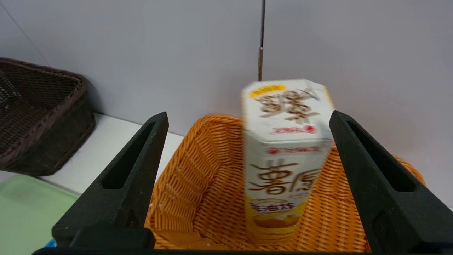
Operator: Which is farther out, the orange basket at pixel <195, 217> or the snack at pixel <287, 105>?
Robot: The orange basket
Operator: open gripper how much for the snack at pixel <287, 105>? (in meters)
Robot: 0.057 m
